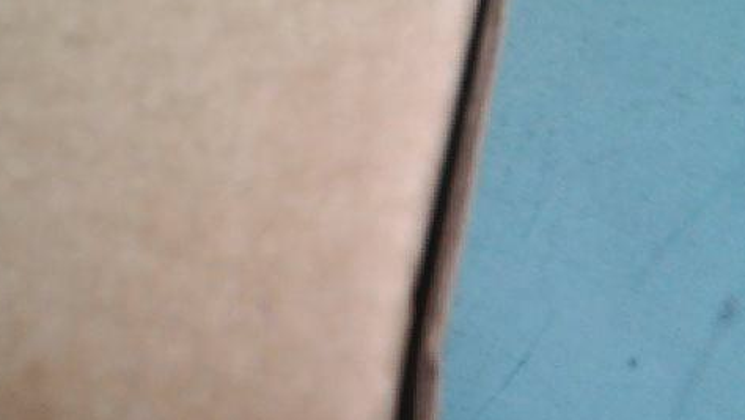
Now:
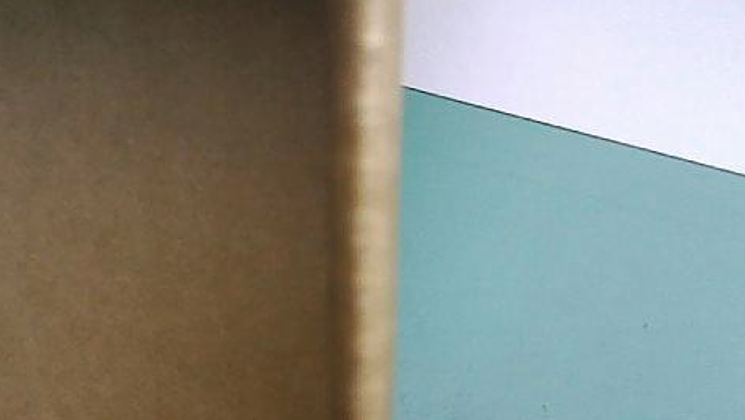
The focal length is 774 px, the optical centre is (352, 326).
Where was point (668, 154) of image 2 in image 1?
out of view
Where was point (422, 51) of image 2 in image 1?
out of view
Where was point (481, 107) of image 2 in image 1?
out of view
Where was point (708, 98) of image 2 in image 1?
out of view
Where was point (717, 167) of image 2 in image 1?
out of view
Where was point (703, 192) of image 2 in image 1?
out of view
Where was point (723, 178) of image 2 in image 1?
out of view
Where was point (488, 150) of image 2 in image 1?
out of view
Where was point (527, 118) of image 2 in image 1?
out of view
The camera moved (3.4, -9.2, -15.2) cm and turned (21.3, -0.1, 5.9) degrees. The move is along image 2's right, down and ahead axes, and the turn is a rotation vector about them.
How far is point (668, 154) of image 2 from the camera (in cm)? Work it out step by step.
Match in image 1: out of view, so can't triangulate
Depth by eye ≈ 56.5 cm
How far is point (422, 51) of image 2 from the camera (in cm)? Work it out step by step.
Match in image 1: out of view, so can't triangulate
Depth by eye ≈ 57.8 cm
